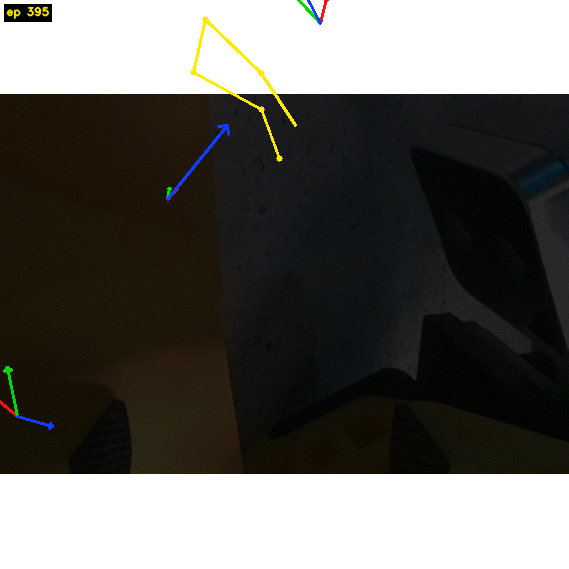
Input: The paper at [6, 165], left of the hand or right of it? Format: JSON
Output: {"answer": "left"}
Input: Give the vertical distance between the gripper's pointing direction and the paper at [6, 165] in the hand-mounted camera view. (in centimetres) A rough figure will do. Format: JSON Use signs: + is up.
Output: {"up_cm": 5}
